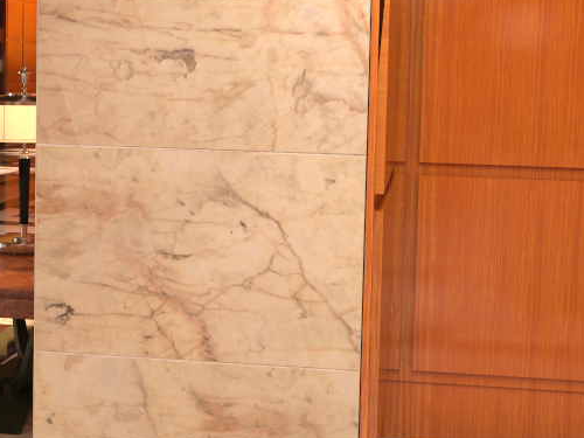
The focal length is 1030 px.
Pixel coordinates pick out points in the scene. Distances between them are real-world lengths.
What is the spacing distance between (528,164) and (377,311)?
1231mm

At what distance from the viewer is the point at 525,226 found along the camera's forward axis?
3897mm

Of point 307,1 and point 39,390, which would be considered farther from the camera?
point 39,390

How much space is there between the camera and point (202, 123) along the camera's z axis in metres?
2.87

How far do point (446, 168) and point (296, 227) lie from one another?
122cm

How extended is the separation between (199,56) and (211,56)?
0.12 ft

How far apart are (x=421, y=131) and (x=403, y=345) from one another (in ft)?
2.72

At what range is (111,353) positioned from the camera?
118 inches

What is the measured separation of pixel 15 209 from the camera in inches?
398

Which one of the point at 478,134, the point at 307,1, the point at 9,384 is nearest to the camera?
the point at 307,1

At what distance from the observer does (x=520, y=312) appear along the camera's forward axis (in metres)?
3.95

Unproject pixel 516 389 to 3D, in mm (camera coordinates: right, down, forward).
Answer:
(857, 646, 4019)

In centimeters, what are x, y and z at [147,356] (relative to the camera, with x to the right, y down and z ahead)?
(-41, 39, 298)

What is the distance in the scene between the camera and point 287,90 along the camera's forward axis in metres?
2.82

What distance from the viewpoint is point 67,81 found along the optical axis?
2.90 m

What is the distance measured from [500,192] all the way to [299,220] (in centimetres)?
128

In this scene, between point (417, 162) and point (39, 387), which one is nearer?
point (39, 387)

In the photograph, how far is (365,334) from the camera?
2898 mm

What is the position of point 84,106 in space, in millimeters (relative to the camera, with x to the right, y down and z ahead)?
(-585, -316, 2902)

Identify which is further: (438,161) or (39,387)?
(438,161)

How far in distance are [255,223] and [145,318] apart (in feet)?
1.37

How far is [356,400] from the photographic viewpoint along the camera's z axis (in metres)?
2.92

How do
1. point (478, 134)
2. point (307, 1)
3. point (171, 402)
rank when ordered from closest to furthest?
1. point (307, 1)
2. point (171, 402)
3. point (478, 134)
